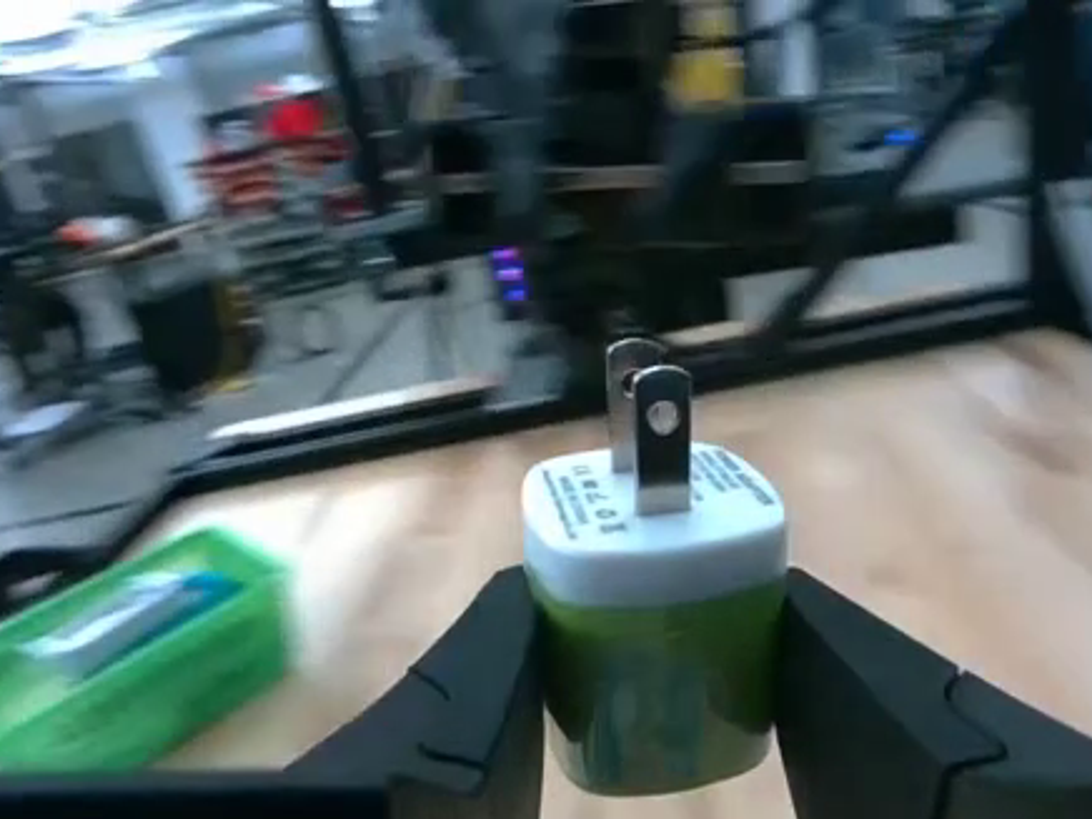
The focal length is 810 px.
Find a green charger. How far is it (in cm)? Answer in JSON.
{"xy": [652, 514], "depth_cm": 8.8}
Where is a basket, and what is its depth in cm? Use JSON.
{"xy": [128, 722], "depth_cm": 36.5}
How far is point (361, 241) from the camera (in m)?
1.021
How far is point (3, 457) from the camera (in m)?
4.078
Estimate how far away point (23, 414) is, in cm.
422.3
